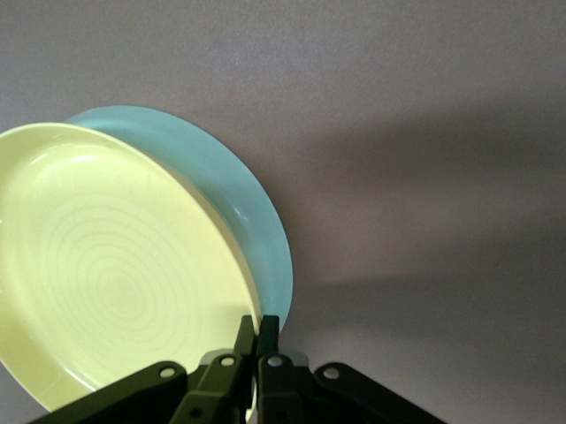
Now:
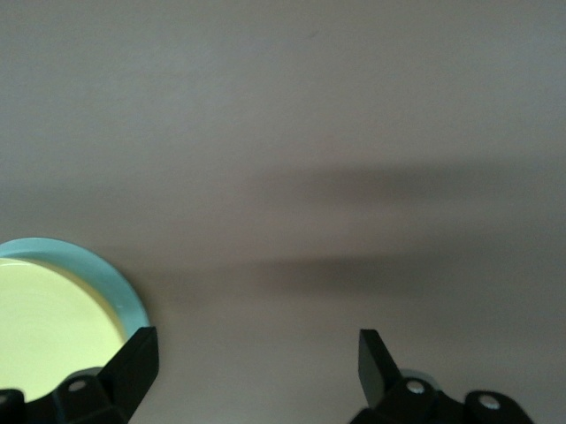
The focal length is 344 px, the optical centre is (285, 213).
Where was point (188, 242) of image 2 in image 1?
[343, 53]
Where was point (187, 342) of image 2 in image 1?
[351, 261]
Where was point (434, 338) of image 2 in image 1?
out of view
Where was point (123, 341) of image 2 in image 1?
[243, 256]
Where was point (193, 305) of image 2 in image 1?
[358, 187]
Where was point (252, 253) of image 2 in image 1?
[486, 46]
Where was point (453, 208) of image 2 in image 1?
out of view
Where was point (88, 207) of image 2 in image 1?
[155, 25]
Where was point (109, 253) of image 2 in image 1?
[199, 111]
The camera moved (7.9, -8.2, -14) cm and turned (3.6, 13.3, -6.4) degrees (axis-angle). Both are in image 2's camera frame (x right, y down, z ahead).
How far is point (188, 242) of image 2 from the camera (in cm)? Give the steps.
Same point in image 1: (343, 53)
Lens distortion: small
Corrected for the turn = (343, 53) rotated by (-3.6, -13.3, 6.4) degrees = (278, 84)
Shift in y = 84 - 242 = -158 px
Pixels from centre = 84 - 213 = -129 px
Depth = (focal length × move down - pixels from centre × move ahead) / shift = (344 × (-8.2) - (-129) × (-14)) / (-158) = (-2820.8 - 1806) / (-158) = -4626.8 / (-158) = 29.3 cm
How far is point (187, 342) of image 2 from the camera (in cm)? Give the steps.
Same point in image 1: (351, 261)
Lens distortion: small
Corrected for the turn = (351, 261) rotated by (-3.6, -13.3, 6.4) degrees = (264, 285)
Shift in x = 264 - 187 = 77 px
Pixels from centre = 264 - 285 = -21 px
Depth = (focal length × move right - pixels from centre × move ahead) / shift = (344 × 7.9 - (-21) × (-14)) / 77 = (2717.6 - 294) / 77 = 2423.6 / 77 = 31.5 cm
